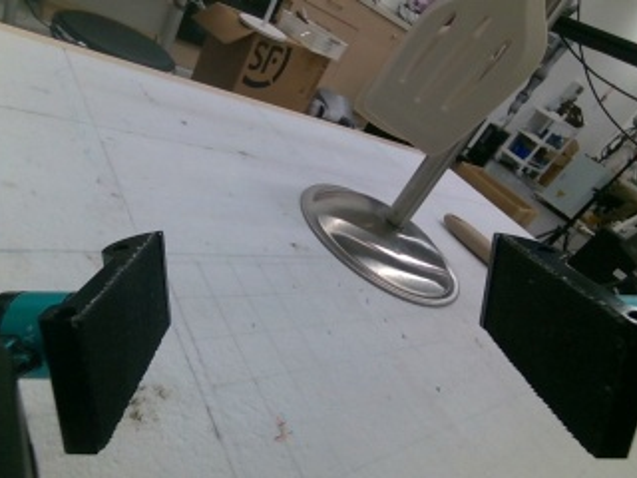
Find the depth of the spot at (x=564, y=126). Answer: 504.8 centimetres.
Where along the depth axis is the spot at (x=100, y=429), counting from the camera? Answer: 6.4 centimetres.
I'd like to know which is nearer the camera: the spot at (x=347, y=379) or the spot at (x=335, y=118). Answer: The spot at (x=347, y=379).
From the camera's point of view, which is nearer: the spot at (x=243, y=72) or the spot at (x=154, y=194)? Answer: The spot at (x=154, y=194).
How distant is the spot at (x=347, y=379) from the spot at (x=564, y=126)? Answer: 571.6 centimetres.
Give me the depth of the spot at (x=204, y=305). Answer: 19.8 centimetres.
